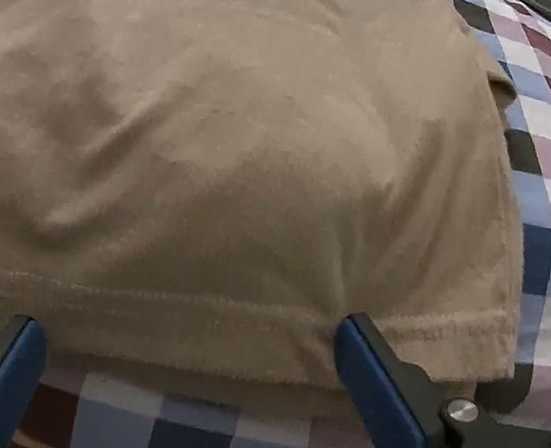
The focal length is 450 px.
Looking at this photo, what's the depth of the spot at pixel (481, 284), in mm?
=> I'd estimate 132 millimetres.
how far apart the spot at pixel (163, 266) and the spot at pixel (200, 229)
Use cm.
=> I'd say 1.4 centimetres.
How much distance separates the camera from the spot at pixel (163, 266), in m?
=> I'd estimate 0.118 metres.
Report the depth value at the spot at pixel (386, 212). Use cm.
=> The depth is 13.1 centimetres.
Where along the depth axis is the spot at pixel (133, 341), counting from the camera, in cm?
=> The depth is 11.8 centimetres.
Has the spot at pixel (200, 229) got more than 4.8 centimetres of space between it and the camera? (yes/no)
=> yes
